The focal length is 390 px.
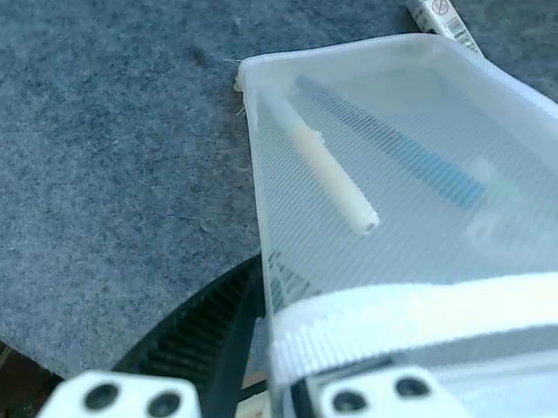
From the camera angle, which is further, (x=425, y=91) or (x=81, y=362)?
(x=81, y=362)

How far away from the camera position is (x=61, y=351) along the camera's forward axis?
0.267m

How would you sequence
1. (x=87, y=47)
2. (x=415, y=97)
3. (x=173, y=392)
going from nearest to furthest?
(x=173, y=392)
(x=415, y=97)
(x=87, y=47)

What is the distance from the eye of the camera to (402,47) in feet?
0.745

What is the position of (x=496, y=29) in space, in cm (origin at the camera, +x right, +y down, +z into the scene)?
(12.9, -10.7, 23.3)

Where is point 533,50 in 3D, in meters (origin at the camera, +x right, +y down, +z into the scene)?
(0.151, -0.094, 0.234)

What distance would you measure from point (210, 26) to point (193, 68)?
0.089ft

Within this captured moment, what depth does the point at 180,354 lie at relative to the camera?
91 mm

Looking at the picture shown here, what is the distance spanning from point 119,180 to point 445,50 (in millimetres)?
211

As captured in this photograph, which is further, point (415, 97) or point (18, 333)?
point (18, 333)

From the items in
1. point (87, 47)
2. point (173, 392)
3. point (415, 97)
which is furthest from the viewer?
point (87, 47)

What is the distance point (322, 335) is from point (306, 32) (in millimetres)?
204

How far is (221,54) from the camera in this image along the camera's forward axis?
9.59 inches

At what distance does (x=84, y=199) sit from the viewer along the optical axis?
0.845 ft

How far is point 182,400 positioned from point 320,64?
0.201m

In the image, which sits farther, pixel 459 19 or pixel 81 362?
pixel 81 362

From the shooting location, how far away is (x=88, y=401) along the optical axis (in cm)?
7.3

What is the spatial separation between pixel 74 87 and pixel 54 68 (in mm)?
17

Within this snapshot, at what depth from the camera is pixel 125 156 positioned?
0.253 m

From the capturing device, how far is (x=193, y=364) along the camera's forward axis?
0.089 m

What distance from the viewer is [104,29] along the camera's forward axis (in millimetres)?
245

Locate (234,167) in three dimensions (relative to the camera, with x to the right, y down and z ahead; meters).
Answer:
(-0.028, -0.027, 0.251)

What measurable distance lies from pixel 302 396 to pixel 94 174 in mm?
223
